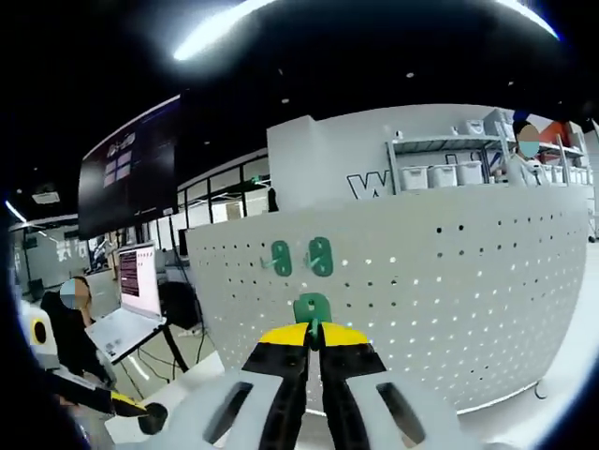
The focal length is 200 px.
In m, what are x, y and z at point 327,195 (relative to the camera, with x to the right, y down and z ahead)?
(0.216, -0.479, 2.690)

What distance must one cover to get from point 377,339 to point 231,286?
0.732 feet

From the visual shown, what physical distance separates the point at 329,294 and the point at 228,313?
0.191 m

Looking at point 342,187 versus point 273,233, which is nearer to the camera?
point 273,233

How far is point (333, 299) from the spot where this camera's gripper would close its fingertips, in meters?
0.096

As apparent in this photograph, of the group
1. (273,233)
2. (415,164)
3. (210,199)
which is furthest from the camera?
(210,199)

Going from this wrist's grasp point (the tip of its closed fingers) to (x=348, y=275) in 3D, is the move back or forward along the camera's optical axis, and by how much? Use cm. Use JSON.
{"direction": "forward", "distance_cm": 8.1}

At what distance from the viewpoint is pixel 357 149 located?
8.201 feet

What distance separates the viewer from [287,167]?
9.011 feet

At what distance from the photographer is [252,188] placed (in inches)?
146.90

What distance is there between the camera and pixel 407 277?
18.5cm

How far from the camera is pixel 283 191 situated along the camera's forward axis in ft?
9.161

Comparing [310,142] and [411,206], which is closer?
[411,206]

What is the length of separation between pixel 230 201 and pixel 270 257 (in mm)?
4173

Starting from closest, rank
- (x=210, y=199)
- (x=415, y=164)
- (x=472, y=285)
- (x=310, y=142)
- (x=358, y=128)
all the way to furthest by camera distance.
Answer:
(x=472, y=285) < (x=415, y=164) < (x=358, y=128) < (x=310, y=142) < (x=210, y=199)

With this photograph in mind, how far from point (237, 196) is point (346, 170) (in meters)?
2.436

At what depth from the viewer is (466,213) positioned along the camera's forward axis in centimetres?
15.4

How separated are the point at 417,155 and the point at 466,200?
8.540ft

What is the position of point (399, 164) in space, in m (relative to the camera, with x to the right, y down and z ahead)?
(1.152, -0.864, 2.320)

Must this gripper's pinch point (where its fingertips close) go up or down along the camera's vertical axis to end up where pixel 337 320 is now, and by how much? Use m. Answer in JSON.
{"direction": "down", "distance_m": 0.053}

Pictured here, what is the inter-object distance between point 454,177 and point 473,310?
220.5 centimetres

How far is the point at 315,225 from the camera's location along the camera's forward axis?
217 millimetres

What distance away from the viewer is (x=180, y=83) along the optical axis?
4.684 feet

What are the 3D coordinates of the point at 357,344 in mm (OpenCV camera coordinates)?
(21, 52, 78)

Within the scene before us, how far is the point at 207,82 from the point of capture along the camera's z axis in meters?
1.596

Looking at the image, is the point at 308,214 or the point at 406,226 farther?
the point at 308,214

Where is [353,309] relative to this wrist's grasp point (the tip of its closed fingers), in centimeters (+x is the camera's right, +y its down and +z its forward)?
(3.7, 3.6, 8.3)
